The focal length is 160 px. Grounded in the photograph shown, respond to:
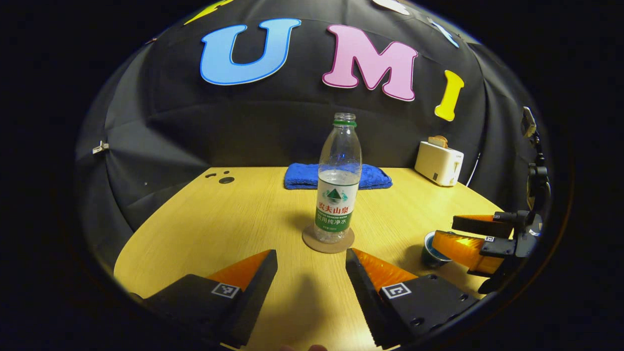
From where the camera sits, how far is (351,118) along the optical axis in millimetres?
191

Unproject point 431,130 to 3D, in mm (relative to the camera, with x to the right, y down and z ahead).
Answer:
(564, -250, 582)

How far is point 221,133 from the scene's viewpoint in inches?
19.70

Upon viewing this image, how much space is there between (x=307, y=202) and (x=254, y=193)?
0.498 feet

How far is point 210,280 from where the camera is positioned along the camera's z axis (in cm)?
6.7

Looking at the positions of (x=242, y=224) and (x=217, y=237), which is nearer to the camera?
(x=217, y=237)

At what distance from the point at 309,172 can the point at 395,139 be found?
1.328 feet

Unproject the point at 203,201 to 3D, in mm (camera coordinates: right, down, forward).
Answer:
(-302, 78, 371)

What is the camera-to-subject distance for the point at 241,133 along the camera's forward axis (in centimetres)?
51.2

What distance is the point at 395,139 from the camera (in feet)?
1.971

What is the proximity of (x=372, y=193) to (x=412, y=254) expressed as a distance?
0.856ft

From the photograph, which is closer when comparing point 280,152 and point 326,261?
point 326,261

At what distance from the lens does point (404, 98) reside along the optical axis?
477 mm

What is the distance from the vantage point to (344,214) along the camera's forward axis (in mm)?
234

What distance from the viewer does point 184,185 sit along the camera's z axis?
0.539 m

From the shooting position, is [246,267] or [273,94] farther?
[273,94]

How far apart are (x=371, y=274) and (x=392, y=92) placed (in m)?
0.621

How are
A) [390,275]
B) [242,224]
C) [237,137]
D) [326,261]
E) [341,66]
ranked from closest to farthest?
[390,275]
[326,261]
[242,224]
[341,66]
[237,137]

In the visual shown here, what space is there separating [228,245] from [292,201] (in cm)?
20.5

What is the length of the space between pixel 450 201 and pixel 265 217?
0.598 m

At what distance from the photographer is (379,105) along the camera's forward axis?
0.508 metres

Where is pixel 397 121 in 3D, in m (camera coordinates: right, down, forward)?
(0.345, -0.251, 0.552)

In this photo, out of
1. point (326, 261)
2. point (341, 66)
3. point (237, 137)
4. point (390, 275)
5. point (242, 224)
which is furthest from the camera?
point (237, 137)
